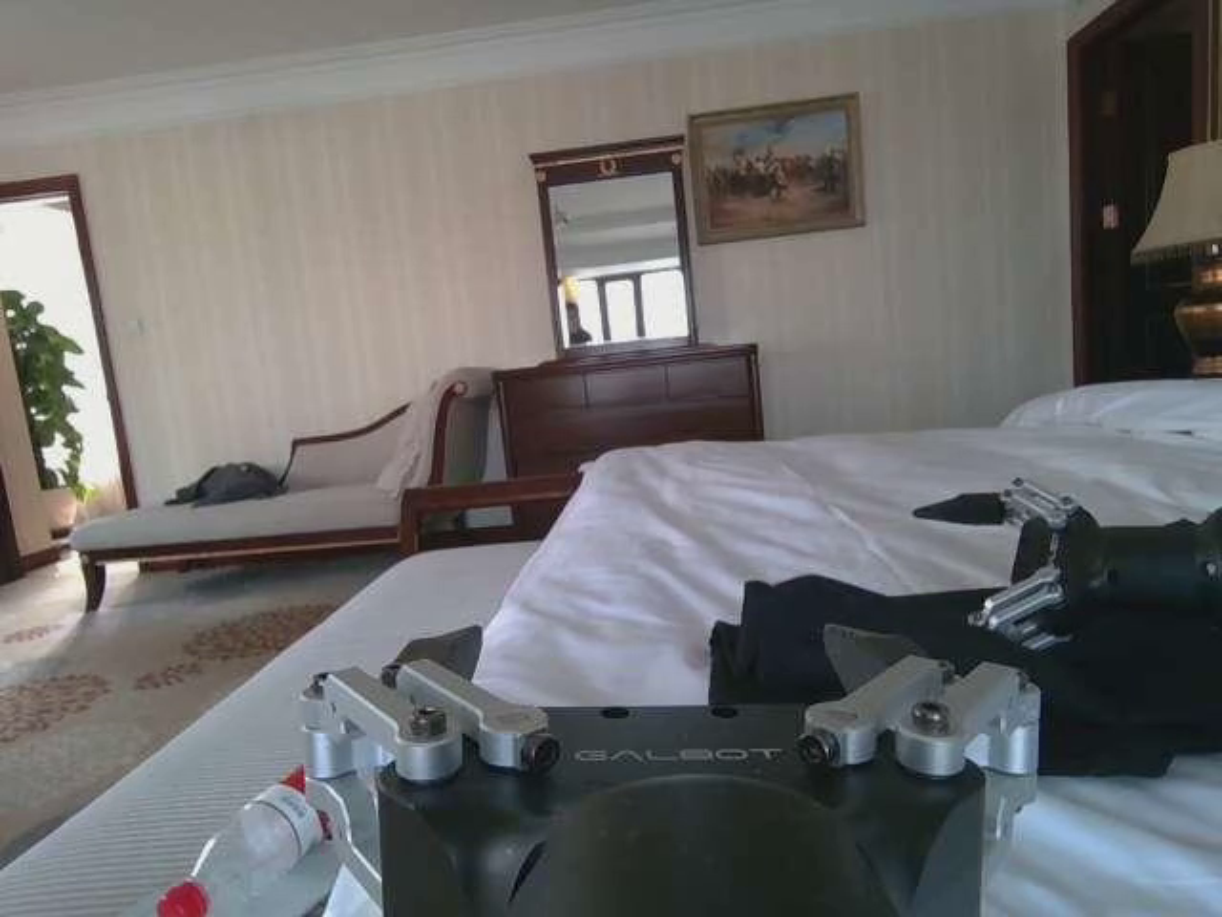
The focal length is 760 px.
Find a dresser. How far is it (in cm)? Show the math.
Position in the image: (566, 409)
Edges: (502, 424), (758, 389)
Size in the image = √((758 − 502)² + (424 − 389)²) = 258 px
Physical size ≈ 114.2 cm
Depth = focal length × physical size / size in the image = 760 × 114.2 / 258 = 336.4 cm
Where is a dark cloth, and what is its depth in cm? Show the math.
Position in the image: (226, 482)
Edges: (178, 490), (275, 477)
Size in the image = √((275 − 178)² + (490 − 477)²) = 98 px
Physical size ≈ 46.3 cm
Depth = focal length × physical size / size in the image = 760 × 46.3 / 98 = 359.1 cm
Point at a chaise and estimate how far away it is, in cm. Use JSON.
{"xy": [302, 526], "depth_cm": 323.2}
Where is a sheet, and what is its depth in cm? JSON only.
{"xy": [604, 621], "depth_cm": 63.9}
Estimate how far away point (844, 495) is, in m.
1.030
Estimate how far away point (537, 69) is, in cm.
362.1
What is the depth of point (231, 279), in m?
3.844
